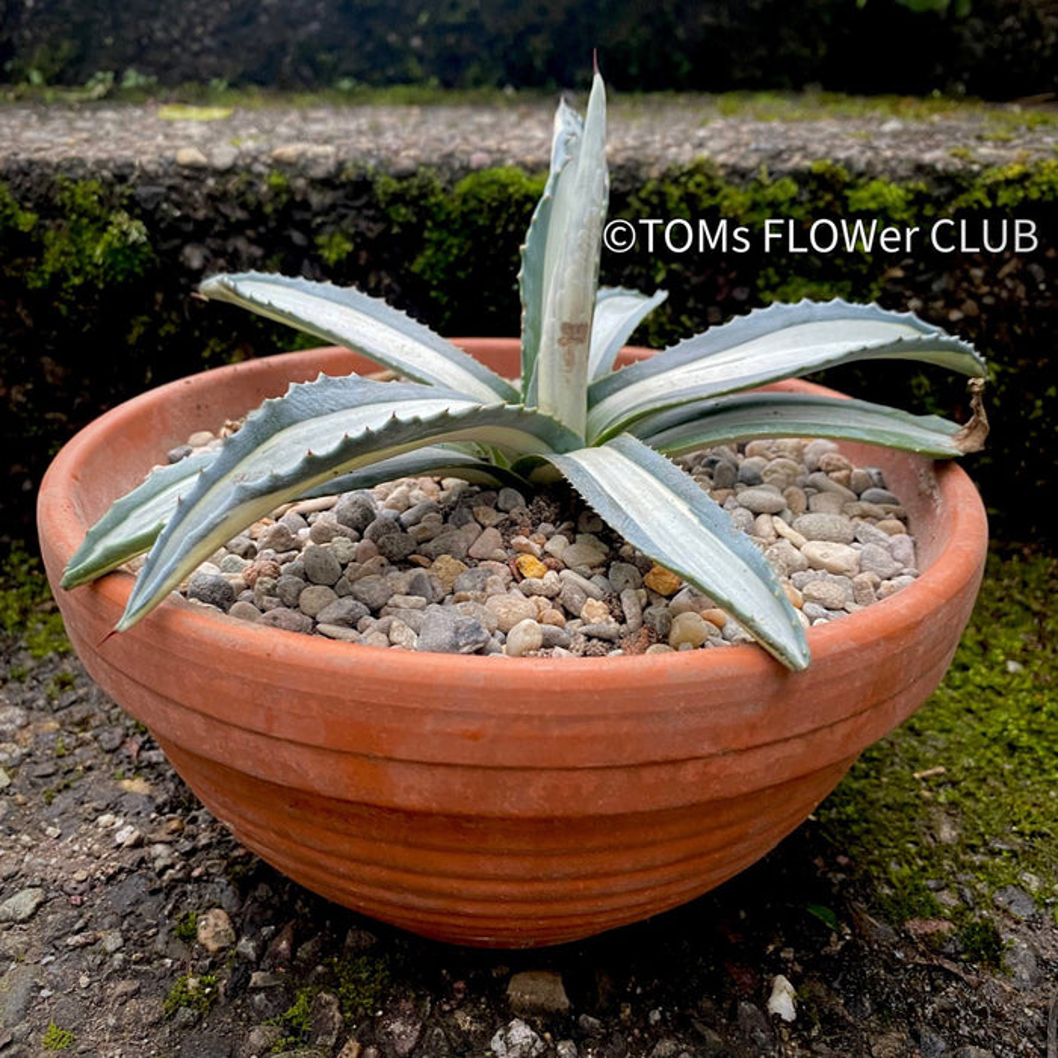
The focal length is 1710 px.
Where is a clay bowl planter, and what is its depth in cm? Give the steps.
Pixel: (499, 733)
Edge pixels: (91, 673), (884, 733)
Size in pixels = √((884 - 91)² + (733 - 673)²) = 795 px
Actual size ≈ 21.8 cm
Distance from the camera = focal length × actual size / size in pixels = 1710 × 21.8 / 795 = 46.9 cm
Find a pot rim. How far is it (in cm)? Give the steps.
Pixel: (491, 671)
Edge pixels: (46, 543), (975, 573)
Size in pixels = √((975 - 46)² + (573 - 543)²) = 929 px
Actual size ≈ 25.2 cm
Distance from the camera = focal length × actual size / size in pixels = 1710 × 25.2 / 929 = 46.4 cm
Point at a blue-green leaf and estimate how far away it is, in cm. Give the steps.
Pixel: (180, 476)
Edge pixels: (71, 558), (516, 476)
Size in pixels = √((516 - 71)² + (558 - 476)²) = 452 px
Actual size ≈ 12.9 cm
Distance from the camera = focal length × actual size / size in pixels = 1710 × 12.9 / 452 = 48.8 cm
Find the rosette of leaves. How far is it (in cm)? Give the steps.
Pixel: (532, 407)
Edge pixels: (94, 528), (978, 361)
Size in pixels = √((978 - 94)² + (528 - 361)²) = 900 px
Actual size ≈ 28.0 cm
Distance from the camera = focal length × actual size / size in pixels = 1710 × 28.0 / 900 = 53.2 cm
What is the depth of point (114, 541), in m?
0.476
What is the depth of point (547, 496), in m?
0.553
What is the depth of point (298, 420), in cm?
48.3
